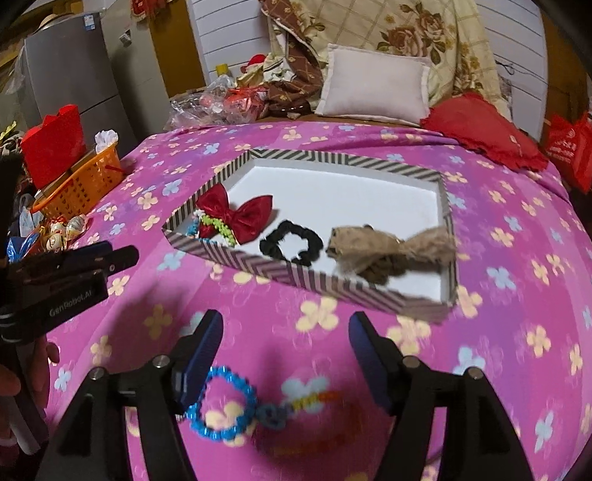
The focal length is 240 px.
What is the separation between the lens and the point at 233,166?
374 mm

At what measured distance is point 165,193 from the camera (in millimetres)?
399

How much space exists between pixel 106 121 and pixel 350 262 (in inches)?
61.11

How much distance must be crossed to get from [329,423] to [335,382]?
3.4 centimetres

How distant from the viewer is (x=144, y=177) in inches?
20.15

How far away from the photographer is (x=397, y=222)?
274 mm

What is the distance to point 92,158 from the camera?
0.433 meters

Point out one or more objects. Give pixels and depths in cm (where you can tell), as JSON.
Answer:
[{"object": "striped-rim box", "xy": [279, 267], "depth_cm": 20.8}, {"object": "orange basket", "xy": [82, 186]}, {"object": "blue beaded bracelet", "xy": [223, 407]}, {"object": "tan bow", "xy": [386, 247], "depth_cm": 19.0}, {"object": "red bow", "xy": [236, 211], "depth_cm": 29.4}, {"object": "black scrunchie", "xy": [292, 242], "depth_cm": 26.9}]

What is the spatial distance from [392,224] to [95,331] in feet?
1.304

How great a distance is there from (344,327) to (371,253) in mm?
66

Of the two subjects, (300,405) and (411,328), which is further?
(411,328)

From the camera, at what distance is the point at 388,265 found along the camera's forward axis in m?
0.194

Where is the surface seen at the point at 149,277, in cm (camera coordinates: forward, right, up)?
(25.5, -18.6, -4.5)

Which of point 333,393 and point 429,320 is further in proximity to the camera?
point 429,320

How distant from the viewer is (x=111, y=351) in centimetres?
18.0

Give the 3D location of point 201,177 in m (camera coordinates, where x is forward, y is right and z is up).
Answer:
(0.411, -0.178, 0.121)

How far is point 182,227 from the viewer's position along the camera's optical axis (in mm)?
296

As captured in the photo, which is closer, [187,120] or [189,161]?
[189,161]
